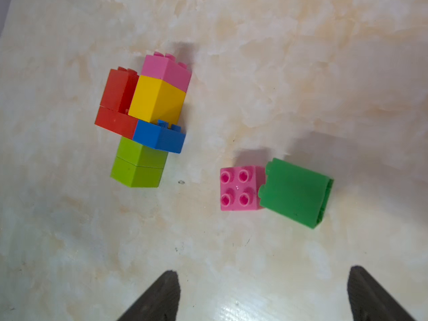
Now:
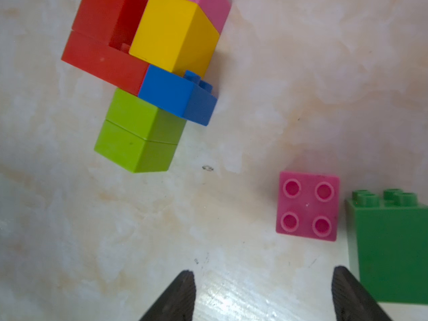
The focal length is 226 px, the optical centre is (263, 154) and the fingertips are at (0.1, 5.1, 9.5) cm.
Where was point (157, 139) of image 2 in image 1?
[146, 165]
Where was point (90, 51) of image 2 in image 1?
[108, 116]
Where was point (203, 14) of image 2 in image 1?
[168, 84]
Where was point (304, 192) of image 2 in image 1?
[232, 179]
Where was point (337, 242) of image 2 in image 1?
[256, 212]
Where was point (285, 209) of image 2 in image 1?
[222, 192]
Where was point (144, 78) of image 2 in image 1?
[135, 128]
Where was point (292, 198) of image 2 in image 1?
[225, 184]
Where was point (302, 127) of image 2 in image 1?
[236, 146]
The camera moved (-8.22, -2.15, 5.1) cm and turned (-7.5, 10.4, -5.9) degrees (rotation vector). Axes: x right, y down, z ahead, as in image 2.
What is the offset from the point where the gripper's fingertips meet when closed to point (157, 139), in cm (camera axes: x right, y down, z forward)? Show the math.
Match in image 1: (146, 165)
Lens distortion: small
Corrected for the turn = (146, 165) rotated by (7.5, -10.4, 5.9) degrees = (88, 119)
Shift in x = 88 - 157 = -69 px
Pixels from centre = 88 - 263 = -175 px
Depth = (focal length · move right - pixels from centre · move ahead) / shift = (226 · (-8.22) - (-175) · 5.1) / (-69) = (-1857.72 - (-892.5)) / (-69) = -965.22 / (-69) = 14.0 cm
Right of the camera = (x - centre x) · depth / focal length = (157 - 263) · 14.0 / 226 = -6.6 cm
Down from the camera = (y - centre y) · depth / focal length = (139 - 154) · 14.0 / 226 = -0.9 cm
Offset = (right, down, depth) - fingertips = (-6.6, -0.9, 14.0) - (0.1, 5.1, 9.5) = (-6.7, -6.0, 4.5) cm
Between the fingers? no
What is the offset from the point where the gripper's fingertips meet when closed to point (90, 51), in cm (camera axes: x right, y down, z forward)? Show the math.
Match in image 1: (108, 116)
Lens distortion: small
Corrected for the turn = (108, 116) rotated by (7.5, -10.4, 5.9) degrees = (38, 54)
Shift in x = 38 - 90 = -52 px
Pixels from centre = 38 - 263 = -225 px
Depth = (focal length · move right - pixels from centre · move ahead) / shift = (226 · (-8.22) - (-225) · 5.1) / (-52) = (-1857.72 - (-1147.5)) / (-52) = -710.22 / (-52) = 13.7 cm
Right of the camera ≈ -10.5 cm
Down from the camera ≈ -5.8 cm
Offset = (right, down, depth) - fingertips = (-10.5, -5.8, 13.7) - (0.1, 5.1, 9.5) = (-10.6, -10.9, 4.2) cm
Between the fingers? no
